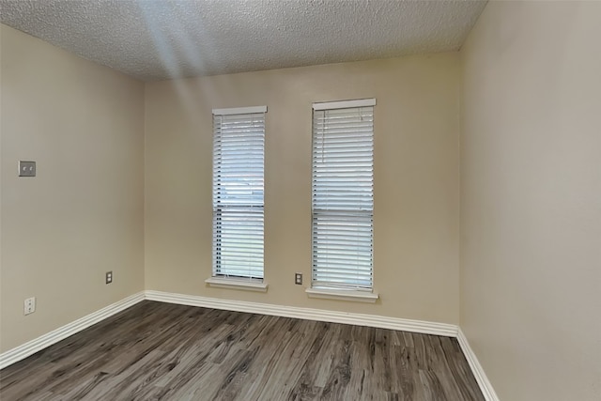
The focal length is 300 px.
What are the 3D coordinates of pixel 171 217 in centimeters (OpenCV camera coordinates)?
(-148, 19, 348)

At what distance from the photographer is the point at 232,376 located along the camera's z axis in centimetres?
215

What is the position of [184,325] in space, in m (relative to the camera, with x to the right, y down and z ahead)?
(-1.12, 1.21, 2.92)

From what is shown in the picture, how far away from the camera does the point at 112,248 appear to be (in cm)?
316

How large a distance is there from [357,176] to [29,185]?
2.76 m

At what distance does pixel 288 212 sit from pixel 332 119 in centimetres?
103

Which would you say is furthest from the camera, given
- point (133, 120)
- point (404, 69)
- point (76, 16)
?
point (133, 120)

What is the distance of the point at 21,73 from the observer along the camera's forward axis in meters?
2.33

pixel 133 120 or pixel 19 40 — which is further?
pixel 133 120

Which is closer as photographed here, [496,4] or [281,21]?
[496,4]

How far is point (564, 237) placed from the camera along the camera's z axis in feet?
3.71

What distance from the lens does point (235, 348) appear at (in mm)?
2508

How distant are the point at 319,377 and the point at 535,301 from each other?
1.44 metres

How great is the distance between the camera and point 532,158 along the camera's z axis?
1.38m

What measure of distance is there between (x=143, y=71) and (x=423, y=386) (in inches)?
149

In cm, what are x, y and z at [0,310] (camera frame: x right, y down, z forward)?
(-221, 81, 223)

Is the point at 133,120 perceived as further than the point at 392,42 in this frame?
Yes

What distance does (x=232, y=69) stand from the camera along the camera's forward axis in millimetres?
3123

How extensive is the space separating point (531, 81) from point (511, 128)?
0.92 feet

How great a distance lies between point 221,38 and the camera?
2455 millimetres

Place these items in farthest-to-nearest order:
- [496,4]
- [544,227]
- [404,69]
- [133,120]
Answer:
[133,120] → [404,69] → [496,4] → [544,227]

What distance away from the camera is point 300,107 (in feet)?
10.0

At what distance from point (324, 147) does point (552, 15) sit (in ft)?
6.49
